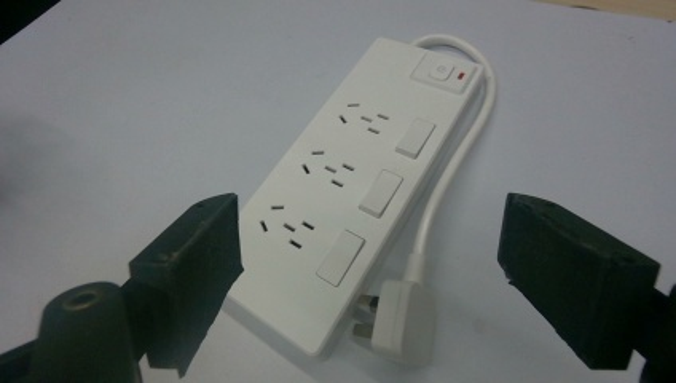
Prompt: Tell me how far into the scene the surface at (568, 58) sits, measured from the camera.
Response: approximately 26.1cm

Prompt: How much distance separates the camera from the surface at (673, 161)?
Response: approximately 21.0cm

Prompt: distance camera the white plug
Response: approximately 15.6cm

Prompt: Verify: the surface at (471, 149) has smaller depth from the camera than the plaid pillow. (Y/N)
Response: I can't see the plaid pillow here.

